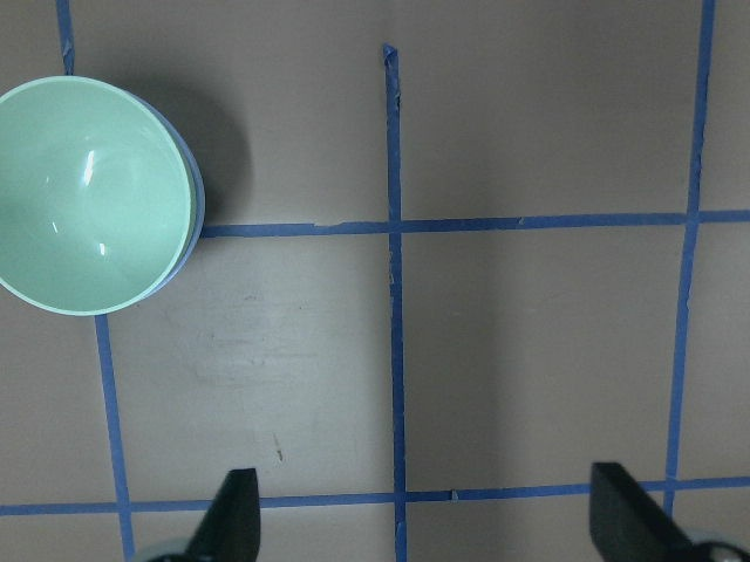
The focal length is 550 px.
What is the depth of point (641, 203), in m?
0.475
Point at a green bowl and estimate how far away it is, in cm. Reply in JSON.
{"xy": [87, 193], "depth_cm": 44.1}
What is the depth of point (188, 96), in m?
0.443
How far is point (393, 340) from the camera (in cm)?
49.1
